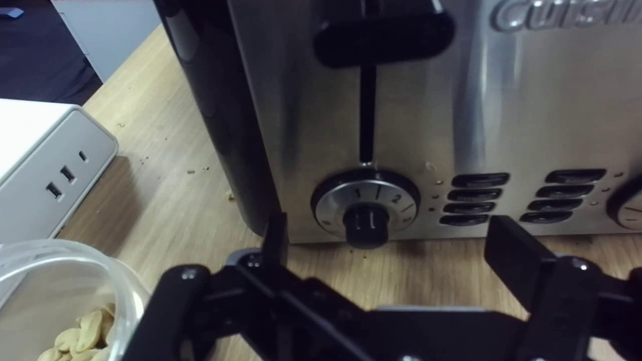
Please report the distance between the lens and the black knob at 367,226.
16.0 cm or so.
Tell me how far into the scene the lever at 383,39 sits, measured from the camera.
About 10.6 cm from the camera.
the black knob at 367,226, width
roughly 1.9 cm
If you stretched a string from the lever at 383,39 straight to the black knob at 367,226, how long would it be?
Around 8.1 cm.
